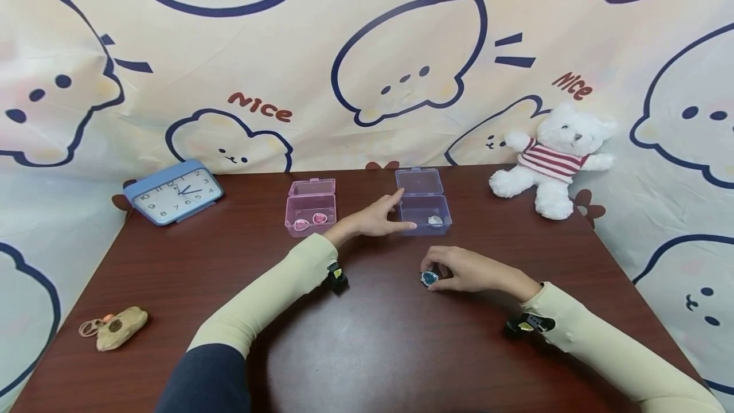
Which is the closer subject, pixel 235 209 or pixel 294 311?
pixel 294 311

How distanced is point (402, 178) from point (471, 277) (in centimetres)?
28.3

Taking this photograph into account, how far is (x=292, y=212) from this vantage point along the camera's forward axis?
586 millimetres

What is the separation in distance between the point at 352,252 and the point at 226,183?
36.7 cm

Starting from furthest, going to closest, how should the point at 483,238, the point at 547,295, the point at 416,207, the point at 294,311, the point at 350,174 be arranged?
the point at 350,174
the point at 416,207
the point at 483,238
the point at 294,311
the point at 547,295

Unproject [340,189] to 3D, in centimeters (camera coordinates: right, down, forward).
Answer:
(-8.3, -5.0, 67.9)

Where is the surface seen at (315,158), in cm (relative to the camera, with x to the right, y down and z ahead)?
(-14.0, -12.9, 66.2)

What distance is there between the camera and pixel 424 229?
1.883 ft

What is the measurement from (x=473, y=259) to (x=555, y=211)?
10.61 inches

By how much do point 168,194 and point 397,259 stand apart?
47.0cm

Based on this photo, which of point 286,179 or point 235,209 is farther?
point 286,179

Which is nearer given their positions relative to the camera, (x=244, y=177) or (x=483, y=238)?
(x=483, y=238)

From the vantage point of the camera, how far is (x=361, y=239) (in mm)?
571

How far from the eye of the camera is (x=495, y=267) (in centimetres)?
43.3

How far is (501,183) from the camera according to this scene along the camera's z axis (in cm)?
62.0

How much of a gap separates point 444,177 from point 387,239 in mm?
258

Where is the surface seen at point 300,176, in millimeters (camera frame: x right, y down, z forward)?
(-183, -86, 687)

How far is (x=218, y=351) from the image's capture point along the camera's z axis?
0.314 m

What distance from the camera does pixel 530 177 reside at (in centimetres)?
63.6

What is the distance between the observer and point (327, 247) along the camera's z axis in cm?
42.8

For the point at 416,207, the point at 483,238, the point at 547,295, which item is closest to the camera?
the point at 547,295

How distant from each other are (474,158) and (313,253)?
1.675ft

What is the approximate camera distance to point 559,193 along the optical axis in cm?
60.6
